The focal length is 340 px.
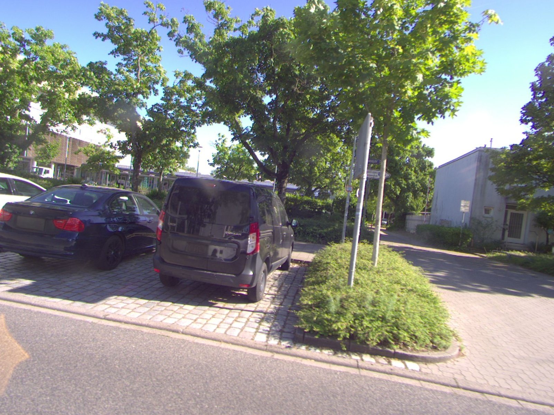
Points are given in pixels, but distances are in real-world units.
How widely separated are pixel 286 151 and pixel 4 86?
15451 mm

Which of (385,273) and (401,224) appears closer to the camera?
(385,273)

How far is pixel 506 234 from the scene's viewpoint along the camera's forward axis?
73.0 feet

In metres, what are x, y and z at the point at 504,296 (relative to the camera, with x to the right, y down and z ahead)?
(5.19, 1.96, 7.72)

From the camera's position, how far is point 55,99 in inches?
741

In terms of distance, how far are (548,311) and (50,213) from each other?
31.0ft

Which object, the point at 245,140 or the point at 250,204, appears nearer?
the point at 250,204

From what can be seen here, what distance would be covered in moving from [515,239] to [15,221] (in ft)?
85.0

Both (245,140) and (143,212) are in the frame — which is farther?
(245,140)

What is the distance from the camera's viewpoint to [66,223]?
539cm

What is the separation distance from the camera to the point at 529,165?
16.6 metres

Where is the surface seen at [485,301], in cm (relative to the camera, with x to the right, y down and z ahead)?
(436, 189, 709)

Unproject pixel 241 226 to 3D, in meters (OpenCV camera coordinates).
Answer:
(-0.51, 0.26, 4.86)

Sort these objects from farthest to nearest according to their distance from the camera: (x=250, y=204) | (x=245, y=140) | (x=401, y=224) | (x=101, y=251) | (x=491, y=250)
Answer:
(x=401, y=224) > (x=491, y=250) > (x=245, y=140) > (x=101, y=251) > (x=250, y=204)

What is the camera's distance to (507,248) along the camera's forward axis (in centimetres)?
2108

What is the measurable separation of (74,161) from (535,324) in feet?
224

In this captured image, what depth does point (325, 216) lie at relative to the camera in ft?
50.7

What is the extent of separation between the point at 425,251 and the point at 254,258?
15.3 m

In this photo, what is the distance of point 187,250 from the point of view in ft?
16.0

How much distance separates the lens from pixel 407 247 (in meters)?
19.7

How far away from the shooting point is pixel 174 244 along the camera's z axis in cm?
501

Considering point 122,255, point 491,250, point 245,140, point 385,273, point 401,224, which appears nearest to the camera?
point 385,273

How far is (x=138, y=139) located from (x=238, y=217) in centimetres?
1313
